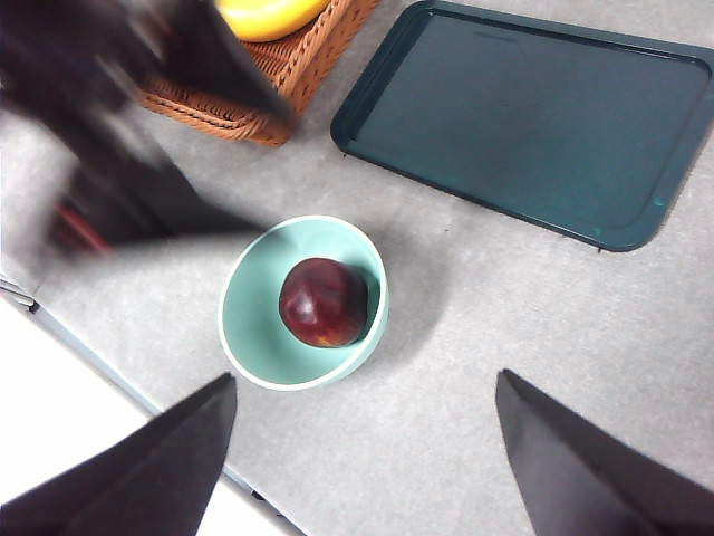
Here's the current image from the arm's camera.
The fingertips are 22 centimeters off the tabletop.
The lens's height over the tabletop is 33 centimeters.
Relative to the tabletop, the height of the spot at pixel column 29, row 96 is 23 centimeters.
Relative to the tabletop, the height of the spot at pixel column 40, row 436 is 0 centimeters.
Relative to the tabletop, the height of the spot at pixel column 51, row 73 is 23 centimeters.
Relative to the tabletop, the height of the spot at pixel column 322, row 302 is 6 centimeters.
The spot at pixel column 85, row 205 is 19 centimeters above the tabletop.
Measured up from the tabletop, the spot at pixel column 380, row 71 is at 0 centimeters.
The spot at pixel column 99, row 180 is 20 centimeters above the tabletop.
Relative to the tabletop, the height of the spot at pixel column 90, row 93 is 22 centimeters.
